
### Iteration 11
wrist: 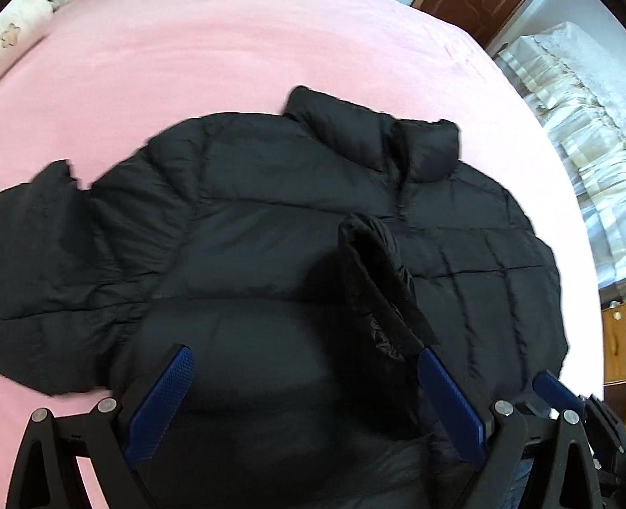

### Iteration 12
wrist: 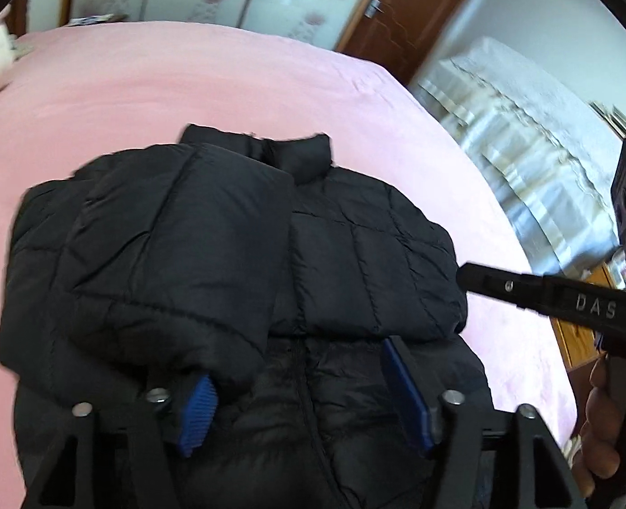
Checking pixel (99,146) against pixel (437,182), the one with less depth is pixel (99,146).
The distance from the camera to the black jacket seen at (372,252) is 305 millimetres.
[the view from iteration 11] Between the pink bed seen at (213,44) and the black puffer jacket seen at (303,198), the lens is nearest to the black puffer jacket.
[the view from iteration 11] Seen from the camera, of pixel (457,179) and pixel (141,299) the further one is pixel (457,179).
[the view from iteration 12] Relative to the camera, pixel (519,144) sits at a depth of 971 millimetres.
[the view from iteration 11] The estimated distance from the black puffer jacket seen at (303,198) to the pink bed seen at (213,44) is 339 millimetres.
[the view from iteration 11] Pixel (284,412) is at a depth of 152 millimetres.
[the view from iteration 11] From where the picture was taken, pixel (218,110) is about 273 millimetres away.
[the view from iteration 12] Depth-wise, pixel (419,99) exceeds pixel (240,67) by 1008 millimetres.
